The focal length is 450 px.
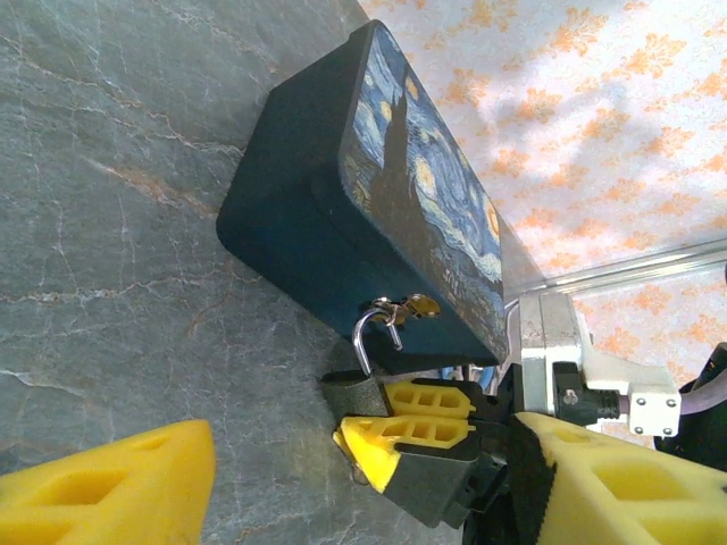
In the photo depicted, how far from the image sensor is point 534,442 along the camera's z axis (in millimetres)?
77

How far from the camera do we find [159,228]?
0.181m

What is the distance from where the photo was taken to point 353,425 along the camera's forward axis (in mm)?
228

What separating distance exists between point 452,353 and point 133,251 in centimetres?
17.1

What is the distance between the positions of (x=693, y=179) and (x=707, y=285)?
0.213 m

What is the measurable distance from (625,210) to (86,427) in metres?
0.763

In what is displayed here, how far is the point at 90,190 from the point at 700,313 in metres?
0.869

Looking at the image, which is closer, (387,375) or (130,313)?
(130,313)

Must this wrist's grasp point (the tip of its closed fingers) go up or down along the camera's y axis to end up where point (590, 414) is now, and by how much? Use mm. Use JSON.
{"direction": "down", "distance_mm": 21}

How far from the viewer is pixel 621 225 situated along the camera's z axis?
72.3cm

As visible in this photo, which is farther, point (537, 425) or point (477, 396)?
point (477, 396)

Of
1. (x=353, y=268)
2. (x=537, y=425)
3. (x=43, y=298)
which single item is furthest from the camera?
(x=353, y=268)

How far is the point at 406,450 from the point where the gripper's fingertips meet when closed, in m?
0.125

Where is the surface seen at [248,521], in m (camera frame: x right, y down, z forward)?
(-0.045, 0.102, 0.181)

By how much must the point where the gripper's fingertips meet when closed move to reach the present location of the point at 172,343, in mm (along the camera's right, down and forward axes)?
(-73, -8, 80)

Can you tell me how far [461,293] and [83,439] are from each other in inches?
6.79

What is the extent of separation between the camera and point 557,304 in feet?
0.647

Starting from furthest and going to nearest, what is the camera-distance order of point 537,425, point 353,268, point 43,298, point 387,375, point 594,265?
1. point 594,265
2. point 387,375
3. point 353,268
4. point 43,298
5. point 537,425

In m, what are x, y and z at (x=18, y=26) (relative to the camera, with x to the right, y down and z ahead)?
(-0.118, -0.086, 0.155)

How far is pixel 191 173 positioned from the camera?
201 mm

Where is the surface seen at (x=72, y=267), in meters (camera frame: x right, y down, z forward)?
(-0.096, -0.002, 0.150)

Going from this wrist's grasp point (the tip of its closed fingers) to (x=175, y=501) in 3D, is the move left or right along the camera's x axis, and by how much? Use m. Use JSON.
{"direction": "left", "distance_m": 0.032}

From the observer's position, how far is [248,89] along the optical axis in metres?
0.249

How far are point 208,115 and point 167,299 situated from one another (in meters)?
0.097

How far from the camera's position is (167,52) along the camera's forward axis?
206 mm

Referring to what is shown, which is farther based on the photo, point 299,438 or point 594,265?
point 594,265

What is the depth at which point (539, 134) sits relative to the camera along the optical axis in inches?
22.82
